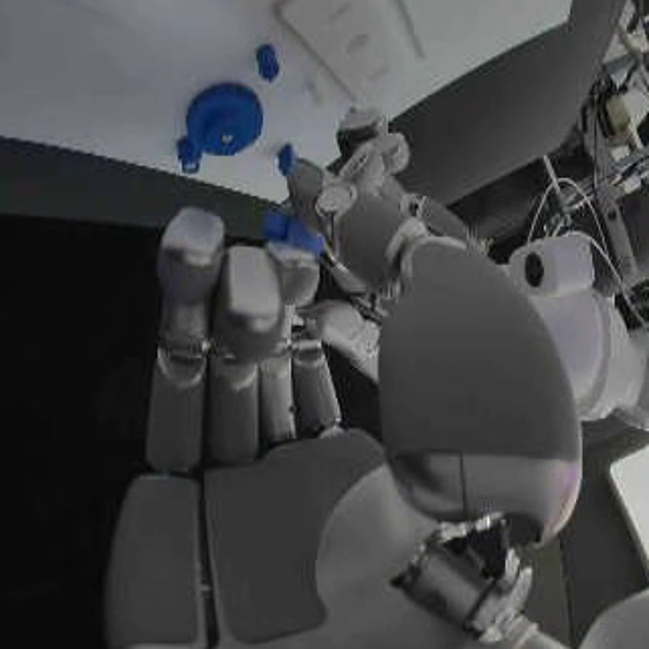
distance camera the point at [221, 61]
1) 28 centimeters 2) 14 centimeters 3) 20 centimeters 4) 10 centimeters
2
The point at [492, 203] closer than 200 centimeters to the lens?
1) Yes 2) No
1
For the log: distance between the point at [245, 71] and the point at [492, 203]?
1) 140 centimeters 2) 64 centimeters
1
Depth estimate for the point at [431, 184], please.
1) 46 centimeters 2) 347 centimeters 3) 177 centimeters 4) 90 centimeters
1
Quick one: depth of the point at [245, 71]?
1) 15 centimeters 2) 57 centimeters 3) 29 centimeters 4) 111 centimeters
1
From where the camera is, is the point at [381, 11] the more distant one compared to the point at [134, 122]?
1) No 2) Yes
1
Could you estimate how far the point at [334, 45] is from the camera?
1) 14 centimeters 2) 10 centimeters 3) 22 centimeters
1
